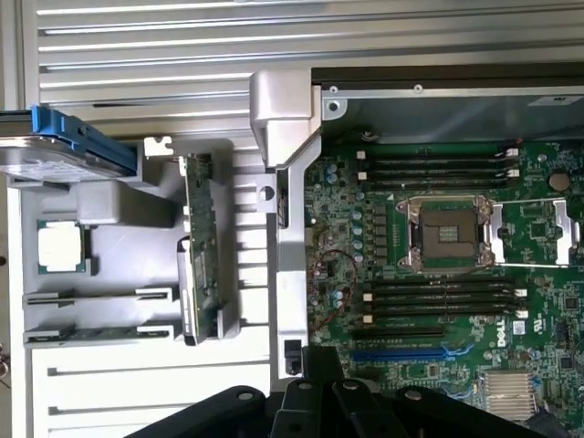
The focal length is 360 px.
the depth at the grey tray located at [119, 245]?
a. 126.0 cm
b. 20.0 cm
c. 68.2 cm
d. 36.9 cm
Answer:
d. 36.9 cm
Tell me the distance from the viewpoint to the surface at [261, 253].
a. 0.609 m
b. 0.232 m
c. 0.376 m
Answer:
c. 0.376 m
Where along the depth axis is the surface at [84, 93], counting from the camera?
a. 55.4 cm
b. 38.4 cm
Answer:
b. 38.4 cm
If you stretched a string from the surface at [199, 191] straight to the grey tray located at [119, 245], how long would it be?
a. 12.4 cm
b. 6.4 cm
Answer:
a. 12.4 cm
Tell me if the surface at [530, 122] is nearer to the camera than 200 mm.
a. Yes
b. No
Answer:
b. No
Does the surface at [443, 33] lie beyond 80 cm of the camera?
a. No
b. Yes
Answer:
a. No
